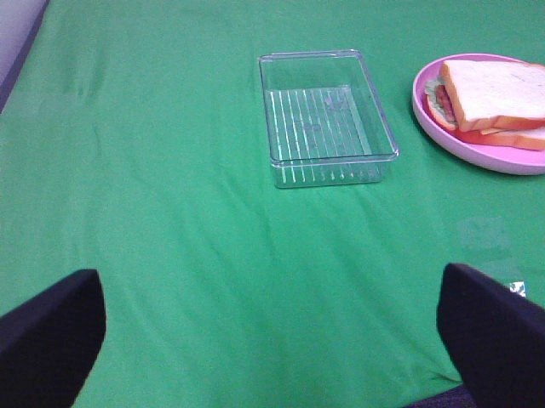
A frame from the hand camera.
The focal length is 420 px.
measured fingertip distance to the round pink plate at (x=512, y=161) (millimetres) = 424
